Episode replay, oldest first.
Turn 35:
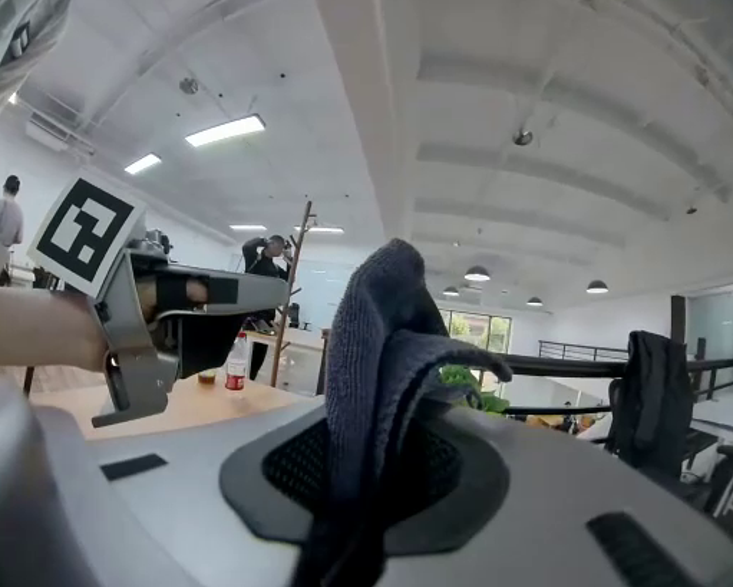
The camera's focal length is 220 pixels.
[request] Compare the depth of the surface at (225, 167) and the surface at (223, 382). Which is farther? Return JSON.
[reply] {"value": "surface at (225, 167)"}
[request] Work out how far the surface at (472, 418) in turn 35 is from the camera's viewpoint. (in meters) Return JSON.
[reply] {"value_m": 0.07}
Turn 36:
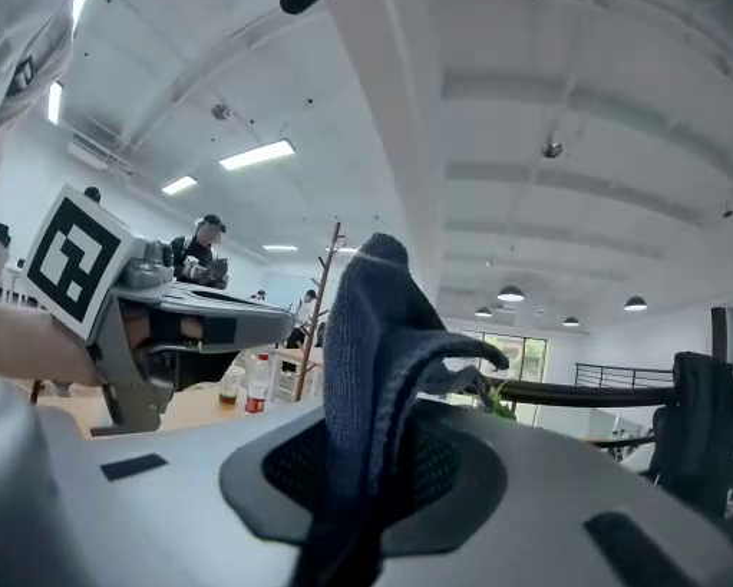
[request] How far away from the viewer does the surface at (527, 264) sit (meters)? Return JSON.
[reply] {"value_m": 4.47}
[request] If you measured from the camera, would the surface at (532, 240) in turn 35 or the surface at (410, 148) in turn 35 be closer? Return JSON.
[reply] {"value": "surface at (410, 148) in turn 35"}
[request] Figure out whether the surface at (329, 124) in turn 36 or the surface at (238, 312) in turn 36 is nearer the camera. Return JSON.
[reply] {"value": "surface at (238, 312) in turn 36"}
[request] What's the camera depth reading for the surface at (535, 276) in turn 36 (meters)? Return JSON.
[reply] {"value_m": 4.67}
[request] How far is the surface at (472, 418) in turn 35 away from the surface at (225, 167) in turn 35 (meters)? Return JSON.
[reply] {"value_m": 4.85}
